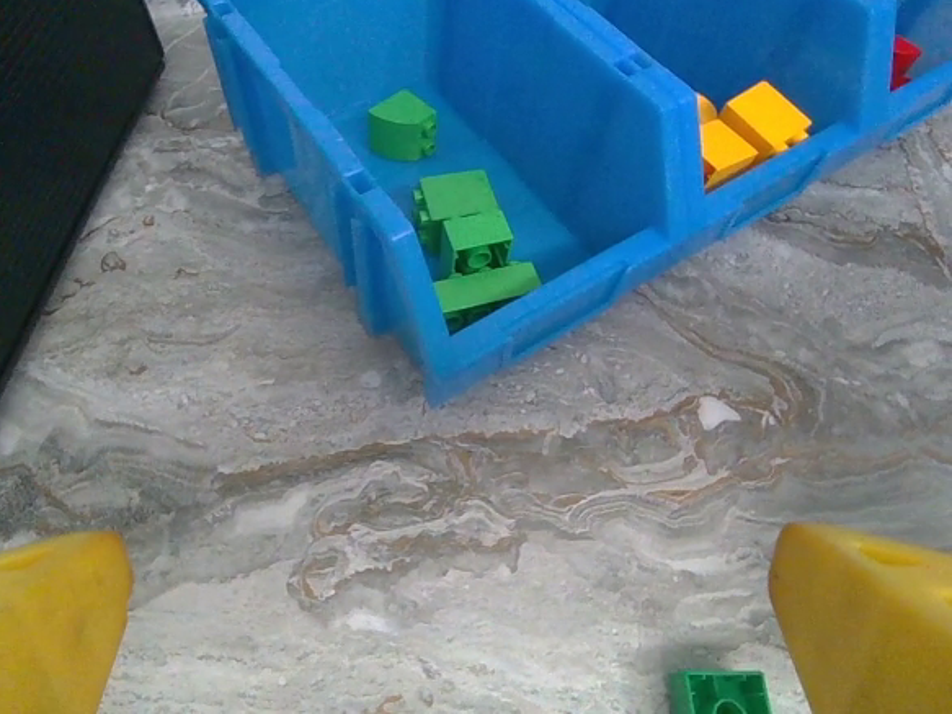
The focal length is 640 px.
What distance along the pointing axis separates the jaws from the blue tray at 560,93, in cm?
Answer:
29.4 cm.
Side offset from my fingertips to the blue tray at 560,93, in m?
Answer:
Looks like 0.061 m right.
